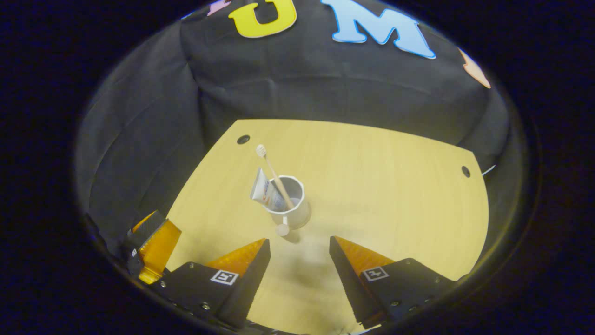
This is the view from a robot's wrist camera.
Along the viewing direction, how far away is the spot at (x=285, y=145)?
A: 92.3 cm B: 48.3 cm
B
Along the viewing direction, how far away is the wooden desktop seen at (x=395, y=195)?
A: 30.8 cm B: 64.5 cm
A
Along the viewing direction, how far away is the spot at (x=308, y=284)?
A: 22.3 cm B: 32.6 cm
A
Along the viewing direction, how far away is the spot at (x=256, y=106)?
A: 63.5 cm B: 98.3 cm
A
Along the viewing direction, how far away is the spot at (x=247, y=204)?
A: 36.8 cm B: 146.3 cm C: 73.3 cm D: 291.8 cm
A
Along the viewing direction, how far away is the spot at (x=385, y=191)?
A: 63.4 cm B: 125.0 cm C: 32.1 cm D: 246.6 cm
C
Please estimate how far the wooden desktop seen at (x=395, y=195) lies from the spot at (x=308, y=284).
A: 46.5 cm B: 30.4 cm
B
